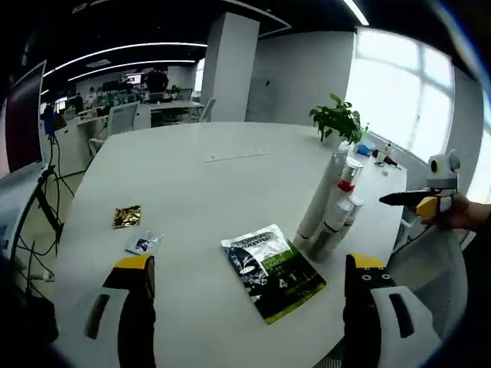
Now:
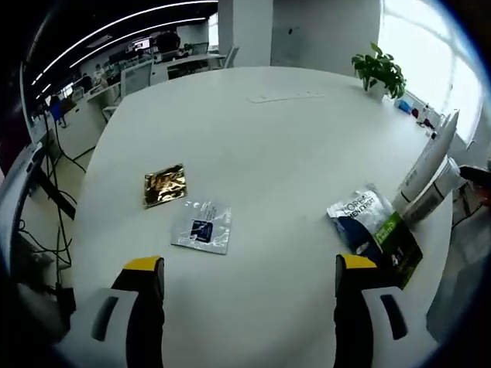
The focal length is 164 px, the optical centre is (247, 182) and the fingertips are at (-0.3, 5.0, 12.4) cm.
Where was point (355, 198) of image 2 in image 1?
[253, 235]
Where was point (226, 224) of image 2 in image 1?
[157, 243]
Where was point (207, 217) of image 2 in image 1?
[147, 237]
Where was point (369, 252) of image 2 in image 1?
[252, 274]
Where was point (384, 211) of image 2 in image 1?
[280, 245]
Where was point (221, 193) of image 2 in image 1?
[162, 225]
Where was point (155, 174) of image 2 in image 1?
[122, 209]
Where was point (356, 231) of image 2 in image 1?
[244, 258]
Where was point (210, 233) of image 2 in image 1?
[146, 247]
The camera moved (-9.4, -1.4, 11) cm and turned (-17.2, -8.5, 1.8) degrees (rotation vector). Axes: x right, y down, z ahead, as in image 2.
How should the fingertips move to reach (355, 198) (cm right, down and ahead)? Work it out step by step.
In image 1: (253, 235)
Lens distortion: too large to triangulate
Depth by eye: about 19.2 cm
Right of the camera: about 15.2 cm
Down from the camera: about 2.2 cm
Offset = (right, down, depth) - fingertips = (15.2, 2.2, 19.2) - (-0.3, 5.0, 12.4) = (15.5, -2.8, 6.8) cm
Between the fingers? no
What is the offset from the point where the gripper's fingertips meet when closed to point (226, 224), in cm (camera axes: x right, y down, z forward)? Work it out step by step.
In image 1: (157, 243)
Lens distortion: too large to triangulate
Depth by eye: about 17.2 cm
Right of the camera = (x - centre x) * depth / focal length = (226 - 247) * 17.2 / 164 = -2.2 cm
Down from the camera = (y - centre y) * depth / focal length = (224 - 182) * 17.2 / 164 = 4.4 cm
Offset = (right, down, depth) - fingertips = (-2.2, 4.4, 17.2) - (-0.3, 5.0, 12.4) = (-1.9, -0.6, 4.8) cm
Between the fingers? no
